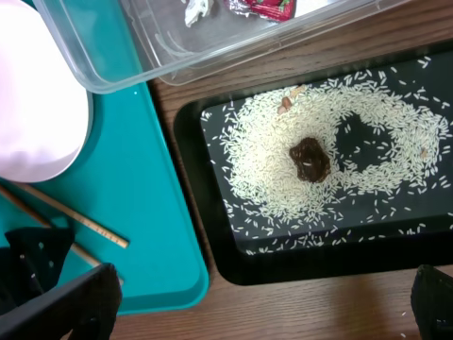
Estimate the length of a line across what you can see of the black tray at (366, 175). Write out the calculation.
Real size ≈ 19.9 cm
Opposite edges: (341, 66), (388, 269)
Size in the image = √((388 − 341)² + (269 − 66)²) = 208 px
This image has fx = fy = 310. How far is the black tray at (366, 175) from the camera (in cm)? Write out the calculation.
Depth = focal length × real size / size in the image = 310 × 19.9 / 208 = 29.7 cm
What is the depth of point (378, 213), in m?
0.300
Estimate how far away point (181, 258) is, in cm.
35.4
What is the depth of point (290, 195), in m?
0.307
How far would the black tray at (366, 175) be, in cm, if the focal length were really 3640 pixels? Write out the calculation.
Depth = focal length × real size / size in the image = 3640 × 19.9 / 208 = 348.2 cm
